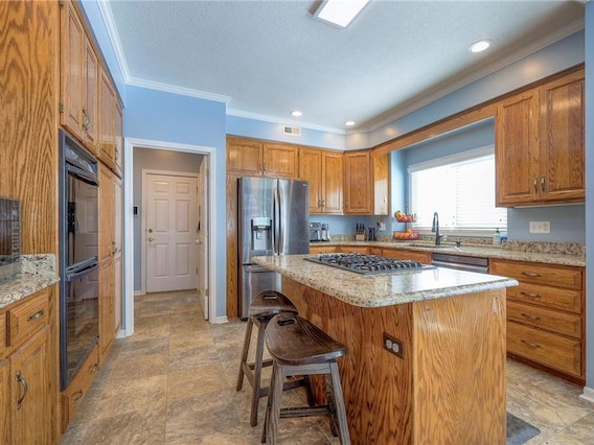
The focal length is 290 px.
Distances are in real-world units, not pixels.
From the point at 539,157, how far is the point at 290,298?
7.73ft

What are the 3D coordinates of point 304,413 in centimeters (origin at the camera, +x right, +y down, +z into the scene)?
(4, 92, 141)

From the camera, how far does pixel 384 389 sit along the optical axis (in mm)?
1249

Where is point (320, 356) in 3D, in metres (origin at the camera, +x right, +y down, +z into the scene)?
(0.10, 0.55, 1.20)

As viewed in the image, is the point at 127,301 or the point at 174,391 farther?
the point at 127,301

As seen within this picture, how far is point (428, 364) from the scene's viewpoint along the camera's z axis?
1.14 m

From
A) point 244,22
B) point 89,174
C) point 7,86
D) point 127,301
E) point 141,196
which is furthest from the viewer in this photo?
point 141,196

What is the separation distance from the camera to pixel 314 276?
1.34m

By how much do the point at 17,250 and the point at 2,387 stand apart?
1.98ft

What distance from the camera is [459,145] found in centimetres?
364

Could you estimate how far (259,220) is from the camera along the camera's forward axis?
3.68 m

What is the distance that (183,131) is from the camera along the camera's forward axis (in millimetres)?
3362

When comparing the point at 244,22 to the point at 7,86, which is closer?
the point at 7,86

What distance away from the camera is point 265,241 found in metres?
3.72

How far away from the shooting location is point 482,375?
1281 mm

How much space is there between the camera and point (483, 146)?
333 centimetres

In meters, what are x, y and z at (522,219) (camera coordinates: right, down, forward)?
(2.17, -0.03, 2.77)

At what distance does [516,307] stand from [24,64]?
348 cm

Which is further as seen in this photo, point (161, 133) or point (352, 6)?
point (161, 133)

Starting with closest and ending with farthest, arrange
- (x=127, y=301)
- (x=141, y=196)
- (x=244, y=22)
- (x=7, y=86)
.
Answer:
(x=7, y=86) < (x=244, y=22) < (x=127, y=301) < (x=141, y=196)

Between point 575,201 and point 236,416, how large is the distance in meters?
2.88

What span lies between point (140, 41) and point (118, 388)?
8.99ft

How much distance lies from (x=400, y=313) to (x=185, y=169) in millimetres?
4820
